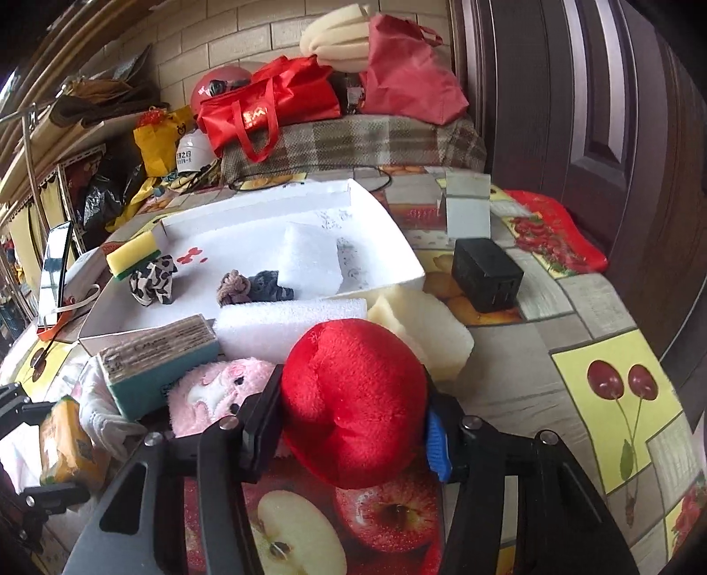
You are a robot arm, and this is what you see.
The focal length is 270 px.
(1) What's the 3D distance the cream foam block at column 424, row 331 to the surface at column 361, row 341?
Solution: approximately 5.4 cm
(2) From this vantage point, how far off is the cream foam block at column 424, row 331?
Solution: approximately 13.5 cm
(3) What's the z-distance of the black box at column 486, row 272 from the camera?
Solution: approximately 18.7 cm
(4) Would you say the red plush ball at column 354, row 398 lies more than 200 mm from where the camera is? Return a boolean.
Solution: false
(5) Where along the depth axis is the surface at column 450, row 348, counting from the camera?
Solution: approximately 13.4 cm
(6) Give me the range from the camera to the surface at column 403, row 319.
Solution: approximately 13.3 cm
